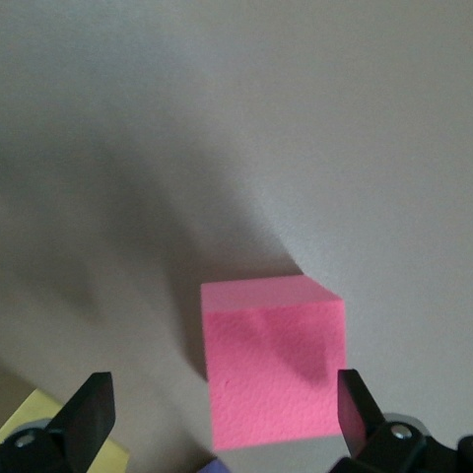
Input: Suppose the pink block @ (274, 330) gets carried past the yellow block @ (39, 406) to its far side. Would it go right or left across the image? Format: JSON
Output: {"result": "left"}
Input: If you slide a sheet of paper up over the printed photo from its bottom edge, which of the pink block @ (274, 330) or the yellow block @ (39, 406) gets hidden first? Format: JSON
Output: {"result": "the yellow block"}
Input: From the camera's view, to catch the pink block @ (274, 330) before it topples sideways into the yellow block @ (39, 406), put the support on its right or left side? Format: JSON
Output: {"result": "left"}
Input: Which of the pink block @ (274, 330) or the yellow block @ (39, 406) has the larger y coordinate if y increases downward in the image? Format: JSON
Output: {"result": "the yellow block"}
